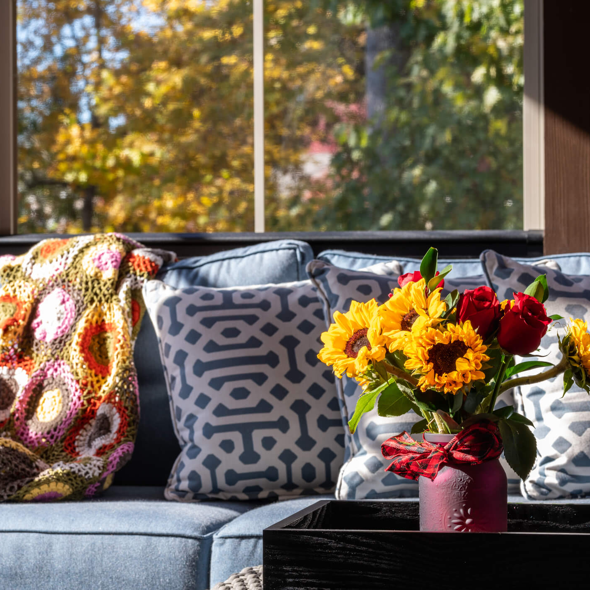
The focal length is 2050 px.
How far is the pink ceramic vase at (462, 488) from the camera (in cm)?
339.2
